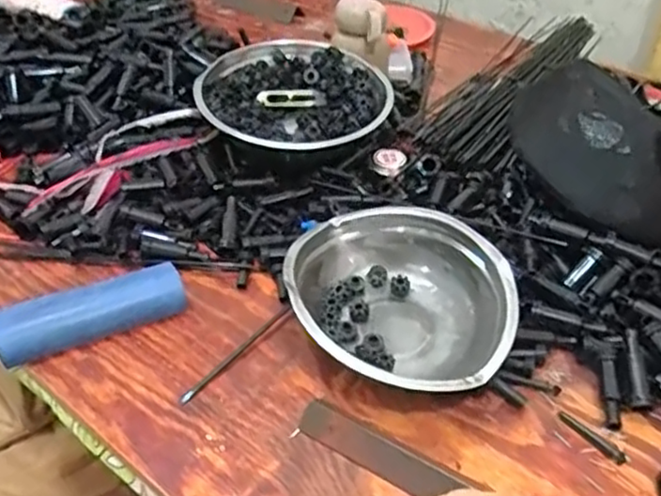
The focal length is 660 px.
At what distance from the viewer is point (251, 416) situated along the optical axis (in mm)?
538

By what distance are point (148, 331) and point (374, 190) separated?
29.4 cm

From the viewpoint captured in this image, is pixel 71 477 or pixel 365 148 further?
pixel 71 477

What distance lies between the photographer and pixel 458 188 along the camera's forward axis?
2.408ft

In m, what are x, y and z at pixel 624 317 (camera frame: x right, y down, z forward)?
(0.263, 0.062, 0.591)

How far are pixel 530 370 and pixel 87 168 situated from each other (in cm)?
51.3

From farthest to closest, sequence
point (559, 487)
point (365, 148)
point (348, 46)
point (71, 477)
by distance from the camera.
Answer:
point (71, 477) → point (348, 46) → point (365, 148) → point (559, 487)

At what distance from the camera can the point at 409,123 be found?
0.87 meters

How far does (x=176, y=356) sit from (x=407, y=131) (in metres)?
0.44

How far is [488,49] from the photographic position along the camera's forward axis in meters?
1.13

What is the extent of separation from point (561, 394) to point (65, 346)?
432mm

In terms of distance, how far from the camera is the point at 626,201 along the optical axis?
2.138 ft

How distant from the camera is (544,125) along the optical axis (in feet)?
2.27

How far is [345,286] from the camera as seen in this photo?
636 millimetres

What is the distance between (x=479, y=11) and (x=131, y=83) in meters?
1.54

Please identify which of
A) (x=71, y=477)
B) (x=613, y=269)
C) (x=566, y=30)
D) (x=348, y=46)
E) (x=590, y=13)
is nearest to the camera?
(x=613, y=269)

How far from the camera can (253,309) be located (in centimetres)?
62.4

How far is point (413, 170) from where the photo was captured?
2.499 feet

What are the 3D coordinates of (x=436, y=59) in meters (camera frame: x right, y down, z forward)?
(0.173, -0.309, 1.087)

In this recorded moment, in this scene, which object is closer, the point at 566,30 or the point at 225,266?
the point at 225,266

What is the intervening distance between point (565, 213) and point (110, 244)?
47.0 centimetres

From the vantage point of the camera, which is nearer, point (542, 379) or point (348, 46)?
point (542, 379)

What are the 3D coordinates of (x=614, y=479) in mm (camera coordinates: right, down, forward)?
(214, 175, 500)
